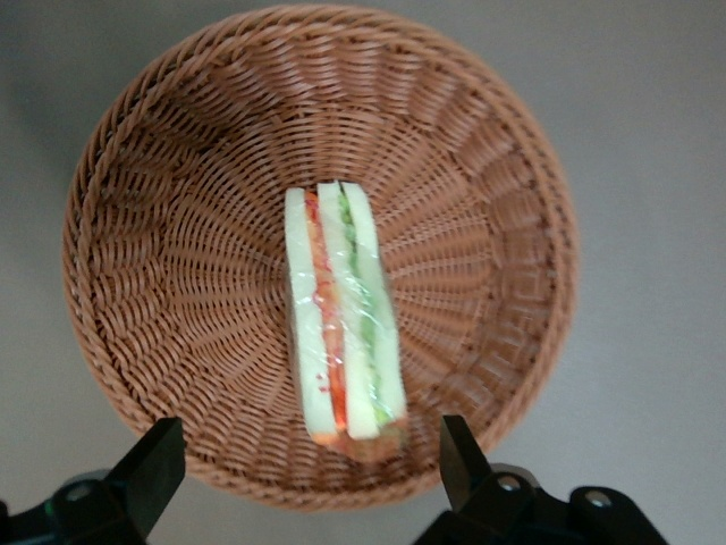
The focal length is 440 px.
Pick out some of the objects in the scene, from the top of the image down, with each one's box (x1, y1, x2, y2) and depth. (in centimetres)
brown wicker basket: [64, 6, 577, 511], 28.7 cm
wrapped sandwich: [285, 182, 406, 462], 20.7 cm

